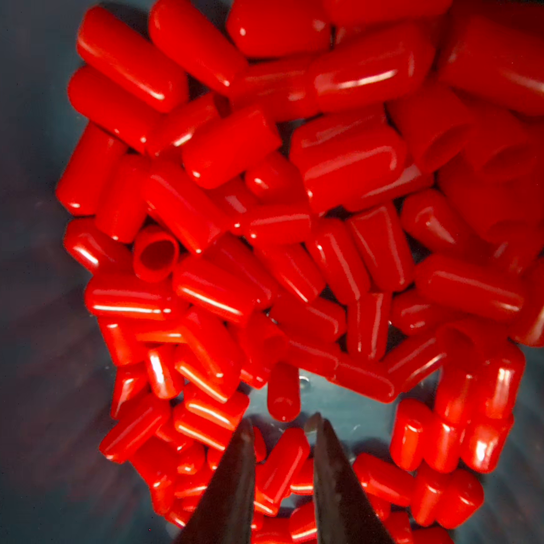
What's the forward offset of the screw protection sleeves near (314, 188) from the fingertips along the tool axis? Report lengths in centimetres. 0.8
